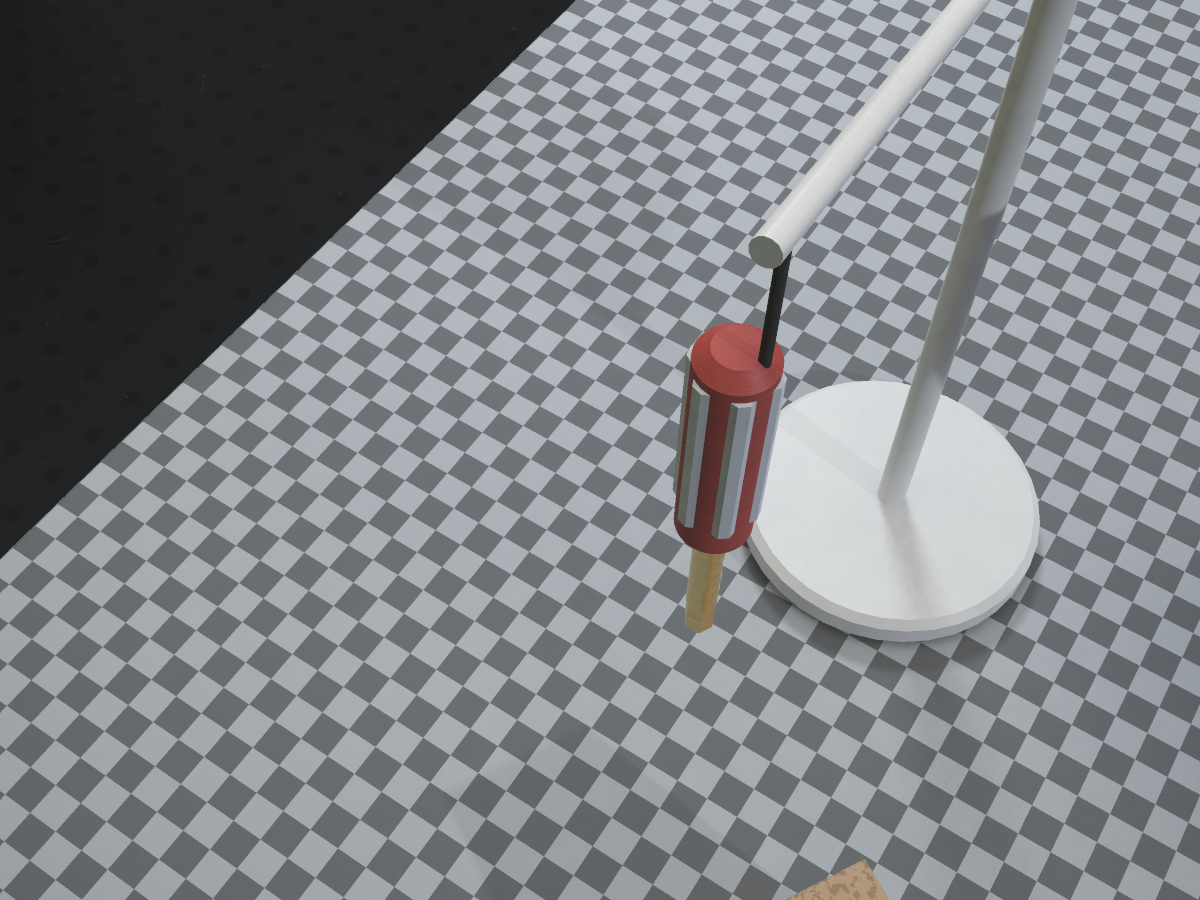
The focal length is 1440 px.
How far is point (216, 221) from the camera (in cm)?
168.3
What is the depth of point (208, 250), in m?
1.657
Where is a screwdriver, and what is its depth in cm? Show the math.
Pixel: (723, 453)
Endpoints: (674, 473), (765, 483)
Apparent span = sqrt((765 - 674)^2 + (483 - 473)^2) = 92 px
Actual span ≈ 1.7 cm
Depth = focal length * actual span / apparent span = 1440 * 1.7 / 92 = 26.6 cm
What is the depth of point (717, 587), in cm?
30.1
